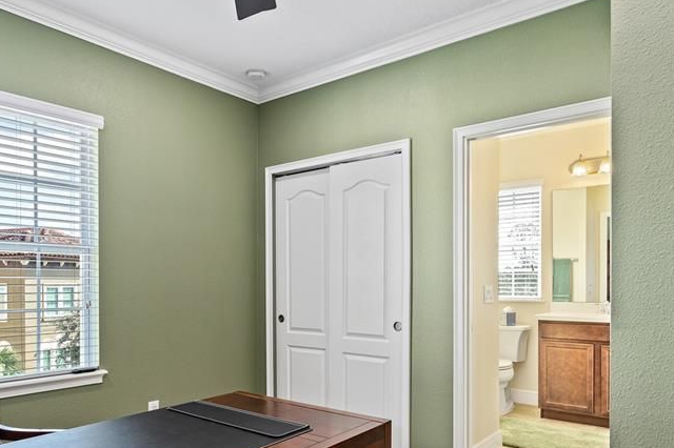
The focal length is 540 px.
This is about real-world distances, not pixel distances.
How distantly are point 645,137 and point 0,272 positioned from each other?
3.05 meters

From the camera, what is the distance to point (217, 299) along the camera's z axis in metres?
3.92

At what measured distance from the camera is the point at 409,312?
3450 mm

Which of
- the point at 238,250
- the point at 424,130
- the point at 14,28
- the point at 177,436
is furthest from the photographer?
the point at 238,250

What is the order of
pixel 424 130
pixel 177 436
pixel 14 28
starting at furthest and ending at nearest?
pixel 424 130 > pixel 14 28 > pixel 177 436

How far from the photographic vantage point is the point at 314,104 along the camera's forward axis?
407cm

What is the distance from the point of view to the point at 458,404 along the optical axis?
3.21 metres

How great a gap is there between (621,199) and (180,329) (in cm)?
275

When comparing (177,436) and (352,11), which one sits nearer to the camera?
(177,436)

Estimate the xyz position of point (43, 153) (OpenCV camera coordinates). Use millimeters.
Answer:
(-1671, -401, 2977)

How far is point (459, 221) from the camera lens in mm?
3287

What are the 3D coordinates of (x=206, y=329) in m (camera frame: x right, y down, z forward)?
(-0.95, 0.78, 3.81)

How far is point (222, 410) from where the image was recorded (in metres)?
1.83

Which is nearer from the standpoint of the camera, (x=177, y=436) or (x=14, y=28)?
(x=177, y=436)

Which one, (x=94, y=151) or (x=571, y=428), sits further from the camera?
(x=571, y=428)

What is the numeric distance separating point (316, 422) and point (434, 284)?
5.92 ft

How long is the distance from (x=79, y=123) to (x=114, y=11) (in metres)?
0.67

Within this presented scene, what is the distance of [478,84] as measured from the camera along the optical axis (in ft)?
10.9

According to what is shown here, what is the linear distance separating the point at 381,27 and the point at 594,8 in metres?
1.15

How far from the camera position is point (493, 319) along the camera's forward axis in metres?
3.82

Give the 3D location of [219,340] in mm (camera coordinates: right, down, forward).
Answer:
(-885, 876, 3911)

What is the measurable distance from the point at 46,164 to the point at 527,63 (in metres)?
2.77

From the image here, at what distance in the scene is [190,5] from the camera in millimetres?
3033
